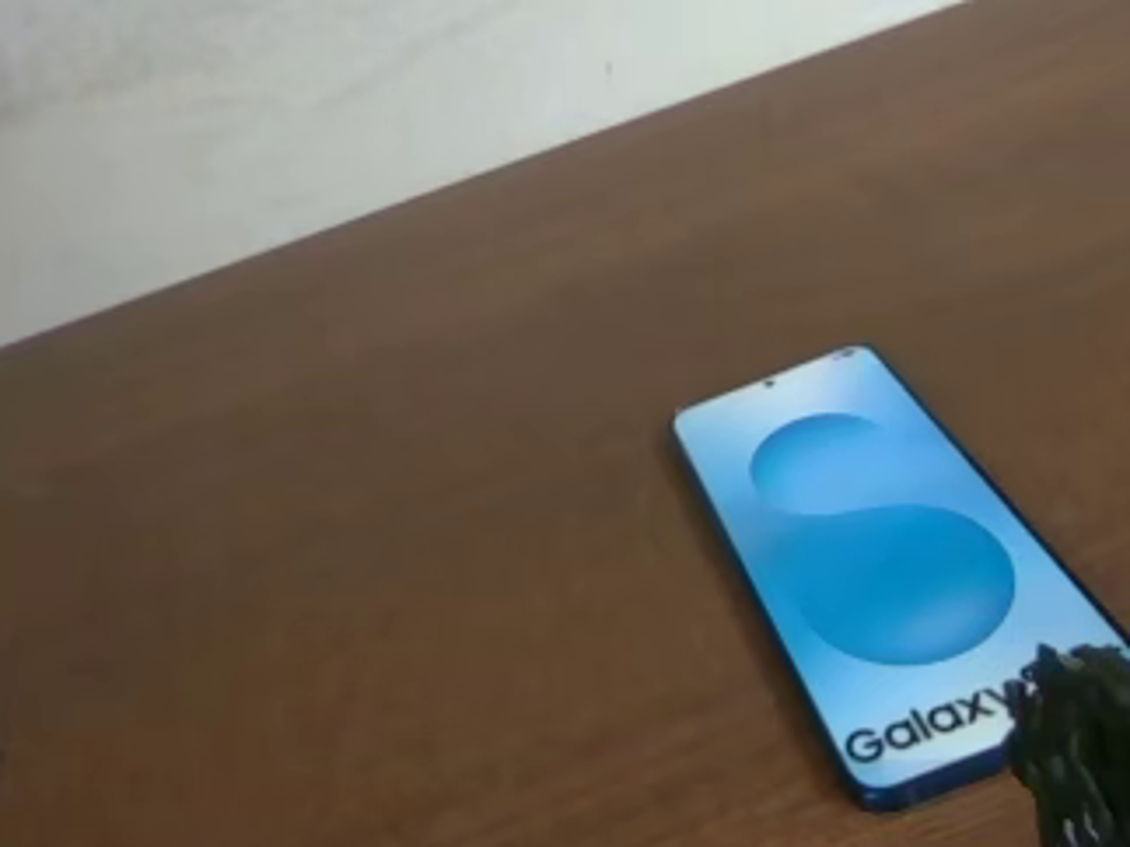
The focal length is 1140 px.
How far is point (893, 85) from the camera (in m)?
0.57
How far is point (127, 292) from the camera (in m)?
0.63
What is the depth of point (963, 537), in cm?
30.9
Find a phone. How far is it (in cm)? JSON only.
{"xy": [914, 589], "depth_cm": 29.9}
